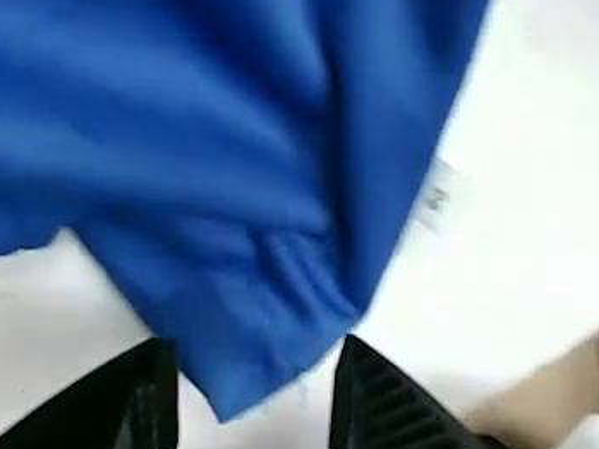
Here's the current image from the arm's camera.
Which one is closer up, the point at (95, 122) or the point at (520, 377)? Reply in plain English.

The closer one is the point at (95, 122).

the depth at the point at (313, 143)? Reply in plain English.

Close to 14.3 centimetres.

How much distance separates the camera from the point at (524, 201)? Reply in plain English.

That's 16.3 centimetres.

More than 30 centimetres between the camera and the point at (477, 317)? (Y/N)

N.

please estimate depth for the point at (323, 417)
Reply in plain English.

About 18.0 centimetres from the camera.

